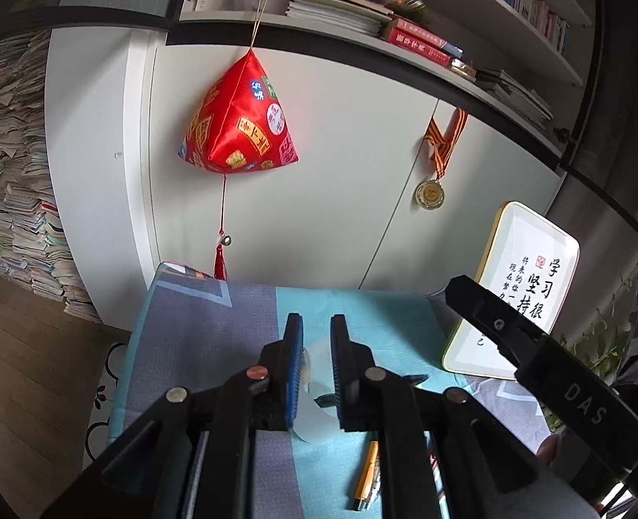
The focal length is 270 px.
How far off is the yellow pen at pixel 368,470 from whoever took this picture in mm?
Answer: The scene depth at the yellow pen at pixel 368,470 is 191 mm.
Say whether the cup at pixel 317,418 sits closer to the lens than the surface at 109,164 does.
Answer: Yes
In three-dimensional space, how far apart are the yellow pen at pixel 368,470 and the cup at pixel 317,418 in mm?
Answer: distance from the yellow pen at pixel 368,470 to the cup at pixel 317,418 is roughly 101 mm
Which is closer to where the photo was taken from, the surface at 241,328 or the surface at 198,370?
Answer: Between the surface at 241,328 and the surface at 198,370, the lens is nearest to the surface at 198,370.
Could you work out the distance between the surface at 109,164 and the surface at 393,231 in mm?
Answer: Measured in 3D, the distance from the surface at 109,164 to the surface at 393,231 is 611 mm.
